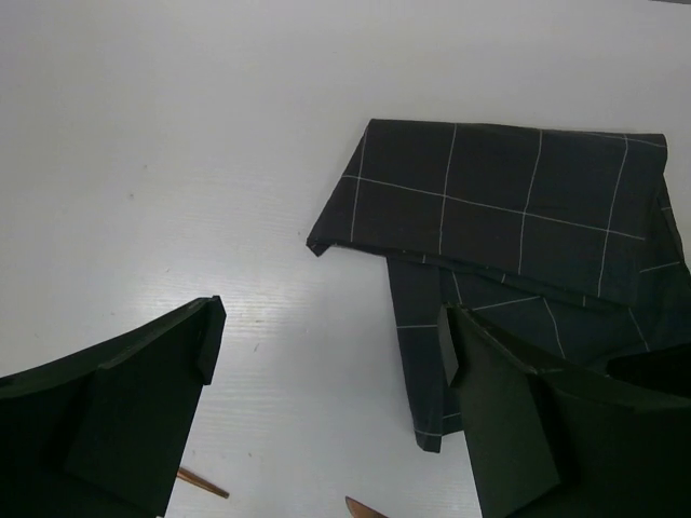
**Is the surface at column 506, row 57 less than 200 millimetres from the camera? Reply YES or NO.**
NO.

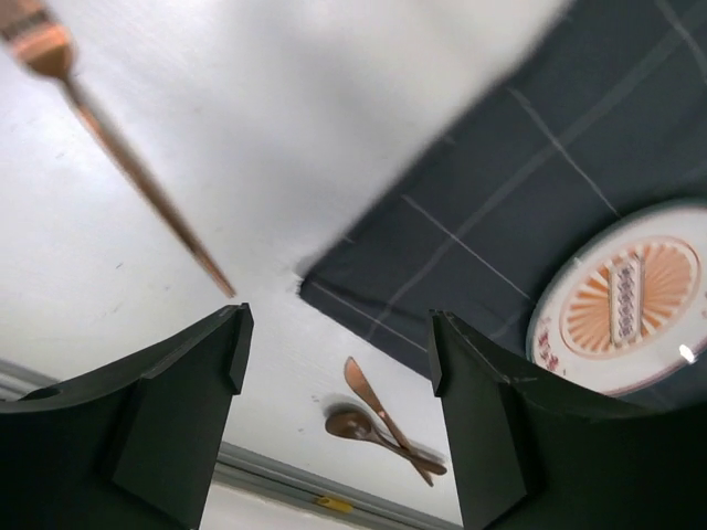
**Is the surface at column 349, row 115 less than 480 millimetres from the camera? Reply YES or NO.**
YES.

